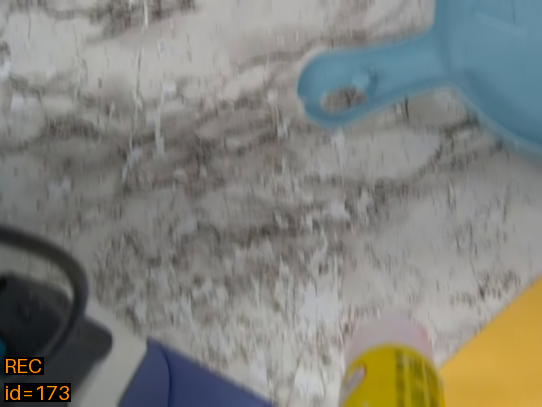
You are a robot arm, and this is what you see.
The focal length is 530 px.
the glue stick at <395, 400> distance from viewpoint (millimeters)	91
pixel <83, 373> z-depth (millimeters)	173
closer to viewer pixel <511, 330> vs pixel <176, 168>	pixel <511, 330>
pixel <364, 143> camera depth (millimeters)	283
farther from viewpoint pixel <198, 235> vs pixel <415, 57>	pixel <198, 235>
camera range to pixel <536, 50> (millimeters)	259
